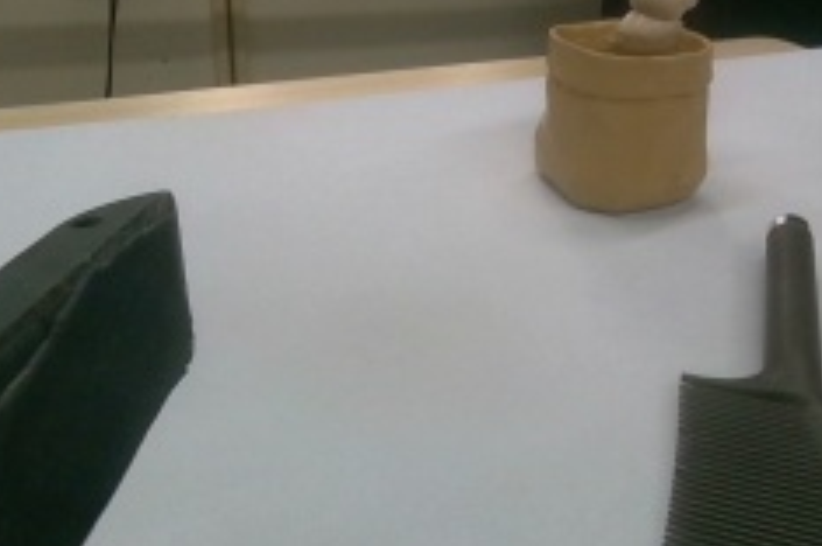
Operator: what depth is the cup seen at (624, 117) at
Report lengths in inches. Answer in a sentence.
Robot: Along the camera's viewing axis, the cup seen at (624, 117) is 13 inches out.
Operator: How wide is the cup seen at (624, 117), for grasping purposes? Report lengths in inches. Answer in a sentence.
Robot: The width across the cup seen at (624, 117) works out to 3 inches.
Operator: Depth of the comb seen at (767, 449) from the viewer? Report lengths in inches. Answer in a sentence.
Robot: From where the picture was taken, the comb seen at (767, 449) is about 9 inches away.
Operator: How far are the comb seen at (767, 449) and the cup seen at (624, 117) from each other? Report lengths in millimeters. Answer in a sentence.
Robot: The distance of the comb seen at (767, 449) from the cup seen at (624, 117) is about 158 millimeters.
